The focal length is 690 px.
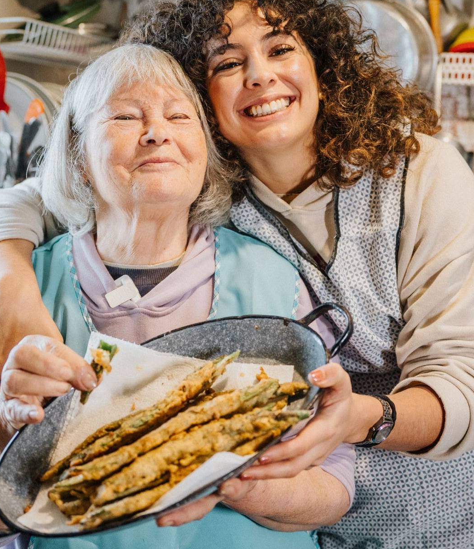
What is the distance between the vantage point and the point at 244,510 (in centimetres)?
95

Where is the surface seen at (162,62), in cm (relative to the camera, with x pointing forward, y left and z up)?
(115, 13, 36)

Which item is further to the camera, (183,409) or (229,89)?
(229,89)

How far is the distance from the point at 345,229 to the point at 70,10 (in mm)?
1480

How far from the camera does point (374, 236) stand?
1133 millimetres

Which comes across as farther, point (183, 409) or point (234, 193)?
point (234, 193)

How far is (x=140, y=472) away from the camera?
2.34ft

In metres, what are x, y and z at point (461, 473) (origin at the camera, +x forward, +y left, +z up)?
(1.17, -0.37, -0.33)

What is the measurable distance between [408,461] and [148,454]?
1.92ft

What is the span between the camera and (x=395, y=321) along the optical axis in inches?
45.6

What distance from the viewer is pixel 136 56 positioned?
45.1 inches

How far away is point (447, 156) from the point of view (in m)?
1.15

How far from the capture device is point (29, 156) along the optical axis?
1758 millimetres

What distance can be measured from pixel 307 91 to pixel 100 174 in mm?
376

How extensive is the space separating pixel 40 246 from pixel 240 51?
50 cm

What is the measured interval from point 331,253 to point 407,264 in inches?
4.9

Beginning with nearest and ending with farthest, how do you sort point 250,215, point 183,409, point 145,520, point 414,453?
point 145,520
point 183,409
point 414,453
point 250,215

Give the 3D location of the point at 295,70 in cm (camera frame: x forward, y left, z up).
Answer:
(114, -10, 34)

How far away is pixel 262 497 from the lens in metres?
0.92

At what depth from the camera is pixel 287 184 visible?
1.23 metres

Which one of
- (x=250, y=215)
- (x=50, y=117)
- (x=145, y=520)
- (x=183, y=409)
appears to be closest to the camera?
(x=145, y=520)

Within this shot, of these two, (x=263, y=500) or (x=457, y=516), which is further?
(x=457, y=516)

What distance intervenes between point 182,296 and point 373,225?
1.09 feet
